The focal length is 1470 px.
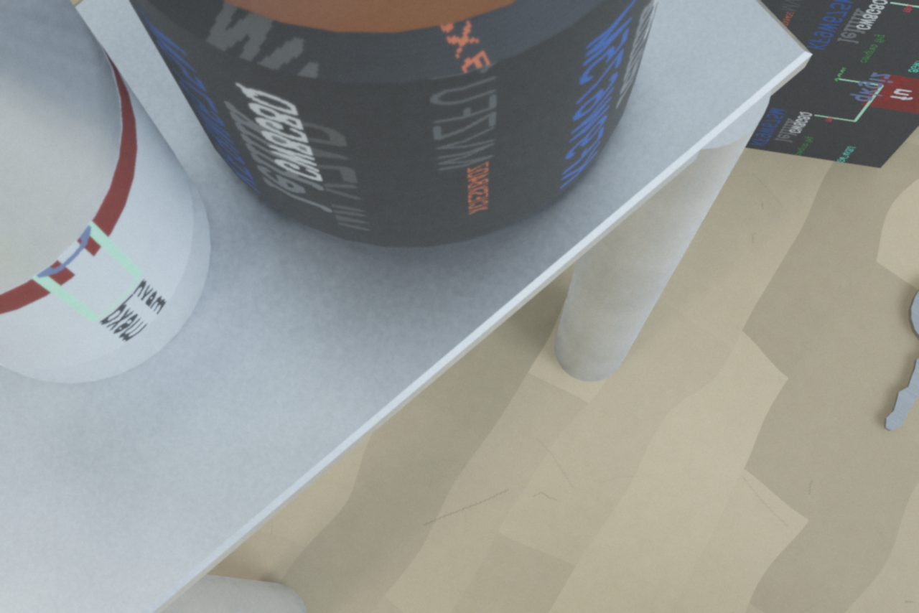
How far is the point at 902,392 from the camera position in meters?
0.49

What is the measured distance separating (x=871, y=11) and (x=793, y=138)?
0.348ft

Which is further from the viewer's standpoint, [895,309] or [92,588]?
[895,309]

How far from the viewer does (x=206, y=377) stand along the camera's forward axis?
0.773ft

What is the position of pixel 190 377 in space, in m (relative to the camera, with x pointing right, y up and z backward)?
(-0.043, -0.011, -0.236)

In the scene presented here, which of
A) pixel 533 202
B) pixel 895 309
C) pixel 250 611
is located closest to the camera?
pixel 533 202

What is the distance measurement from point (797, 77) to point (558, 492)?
154mm

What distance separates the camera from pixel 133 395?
23.5 cm

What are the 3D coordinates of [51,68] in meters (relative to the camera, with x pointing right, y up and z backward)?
(-0.045, 0.026, -0.163)

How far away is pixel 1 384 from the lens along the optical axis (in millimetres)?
236

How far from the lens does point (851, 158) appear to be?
501 millimetres

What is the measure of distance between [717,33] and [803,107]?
0.23m

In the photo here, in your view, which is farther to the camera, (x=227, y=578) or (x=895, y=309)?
(x=895, y=309)

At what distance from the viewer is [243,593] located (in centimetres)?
36.5

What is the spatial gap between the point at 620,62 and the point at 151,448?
9.7cm

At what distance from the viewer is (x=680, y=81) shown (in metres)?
0.24

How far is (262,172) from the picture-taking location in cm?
21.3

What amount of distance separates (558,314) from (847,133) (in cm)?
11.2

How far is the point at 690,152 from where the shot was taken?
243 millimetres

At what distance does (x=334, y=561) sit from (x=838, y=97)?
0.714ft

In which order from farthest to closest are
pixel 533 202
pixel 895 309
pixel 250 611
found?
pixel 895 309 > pixel 250 611 > pixel 533 202

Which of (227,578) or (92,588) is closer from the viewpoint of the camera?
(92,588)

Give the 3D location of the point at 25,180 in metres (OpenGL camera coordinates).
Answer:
(-0.048, 0.014, -0.162)
